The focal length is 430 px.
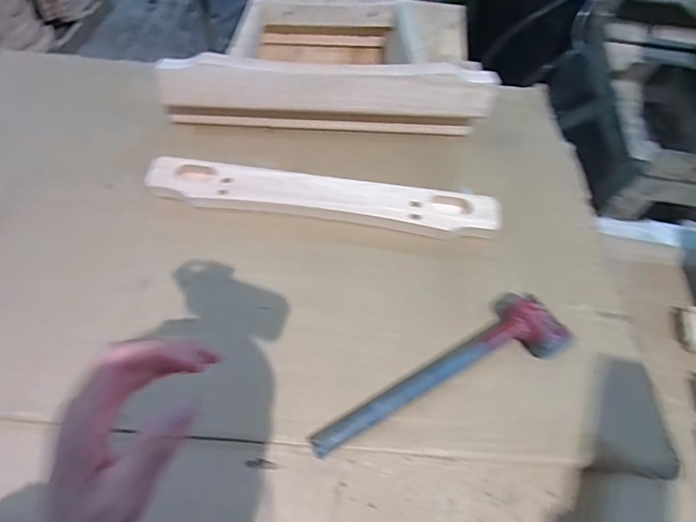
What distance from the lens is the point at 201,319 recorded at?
51.7 centimetres

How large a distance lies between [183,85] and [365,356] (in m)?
0.476

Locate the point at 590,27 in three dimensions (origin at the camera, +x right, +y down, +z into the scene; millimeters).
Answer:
(526, -511, 1012)

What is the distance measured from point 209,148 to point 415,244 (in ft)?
1.205

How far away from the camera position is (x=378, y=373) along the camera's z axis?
534 millimetres

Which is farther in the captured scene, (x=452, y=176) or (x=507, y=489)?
(x=452, y=176)

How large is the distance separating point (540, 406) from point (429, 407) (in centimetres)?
12.9

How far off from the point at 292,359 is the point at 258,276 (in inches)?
4.63

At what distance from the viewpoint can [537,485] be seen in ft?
1.528

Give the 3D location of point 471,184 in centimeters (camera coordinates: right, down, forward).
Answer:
(18.5, -11.7, 68.5)

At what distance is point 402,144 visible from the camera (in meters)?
0.719

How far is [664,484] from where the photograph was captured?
47.2 centimetres

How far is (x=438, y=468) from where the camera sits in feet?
1.524

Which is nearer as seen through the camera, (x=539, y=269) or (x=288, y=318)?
(x=288, y=318)

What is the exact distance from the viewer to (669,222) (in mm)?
825

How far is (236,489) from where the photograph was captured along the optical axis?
0.441 m

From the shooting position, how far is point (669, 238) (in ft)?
2.630

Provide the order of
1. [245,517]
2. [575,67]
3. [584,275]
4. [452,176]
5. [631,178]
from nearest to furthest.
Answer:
[245,517] → [584,275] → [452,176] → [631,178] → [575,67]

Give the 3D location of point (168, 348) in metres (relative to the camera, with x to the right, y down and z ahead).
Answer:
(-0.095, 0.046, 0.221)

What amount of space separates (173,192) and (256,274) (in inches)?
7.06

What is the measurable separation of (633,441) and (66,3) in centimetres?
260.6

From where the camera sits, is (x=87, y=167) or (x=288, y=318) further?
(x=87, y=167)

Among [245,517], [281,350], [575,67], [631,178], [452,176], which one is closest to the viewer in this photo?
[245,517]
